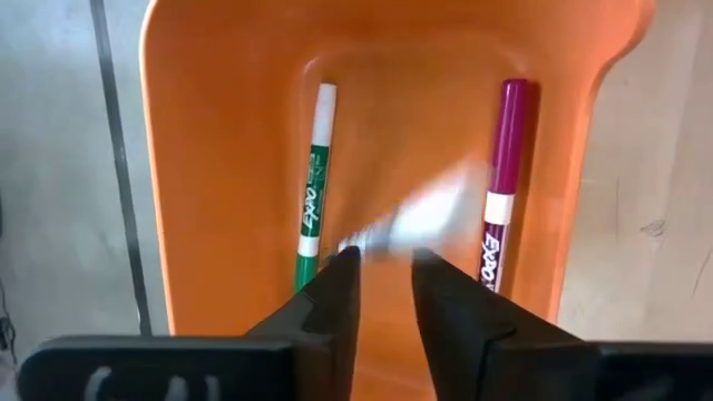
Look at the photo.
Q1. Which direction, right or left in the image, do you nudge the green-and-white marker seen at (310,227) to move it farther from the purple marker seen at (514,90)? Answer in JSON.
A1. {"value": "left"}

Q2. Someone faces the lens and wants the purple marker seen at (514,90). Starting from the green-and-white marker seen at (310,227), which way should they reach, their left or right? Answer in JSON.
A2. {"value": "left"}

